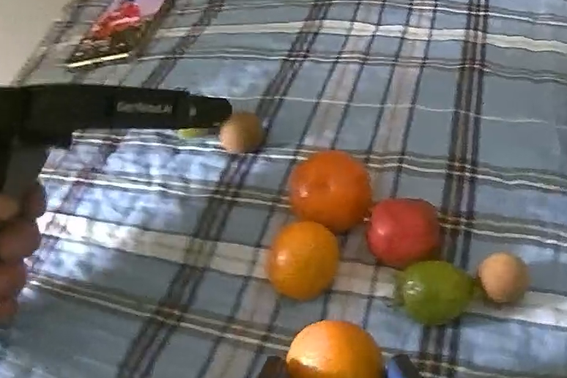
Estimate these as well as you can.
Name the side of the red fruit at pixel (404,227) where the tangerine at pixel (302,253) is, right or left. left
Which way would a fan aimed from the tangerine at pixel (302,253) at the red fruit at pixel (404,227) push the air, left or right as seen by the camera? right
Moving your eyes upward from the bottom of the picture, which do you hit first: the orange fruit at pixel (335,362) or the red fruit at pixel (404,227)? the orange fruit
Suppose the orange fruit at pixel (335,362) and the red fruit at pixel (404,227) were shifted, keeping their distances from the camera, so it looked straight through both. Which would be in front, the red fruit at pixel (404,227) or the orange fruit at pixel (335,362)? the orange fruit
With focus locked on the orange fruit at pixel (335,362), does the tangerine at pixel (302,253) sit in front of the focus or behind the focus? behind the focus
